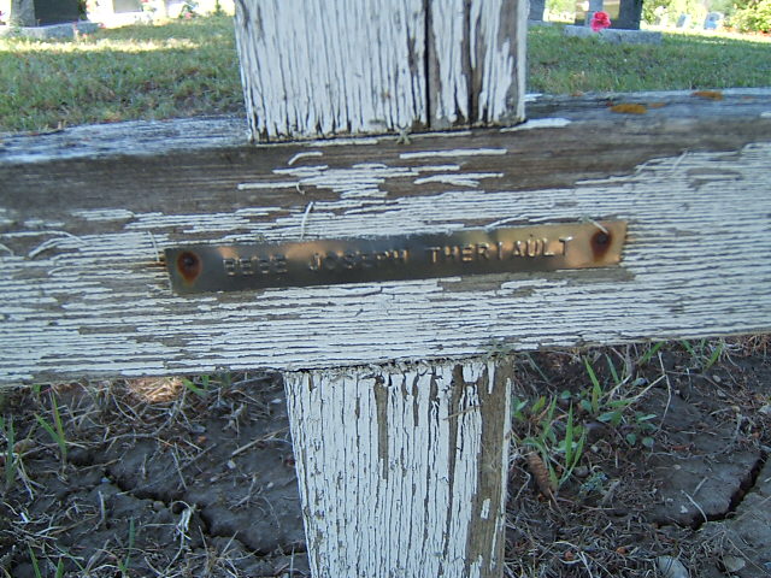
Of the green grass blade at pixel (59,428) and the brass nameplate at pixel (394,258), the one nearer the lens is the brass nameplate.
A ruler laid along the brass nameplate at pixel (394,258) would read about 5 in.
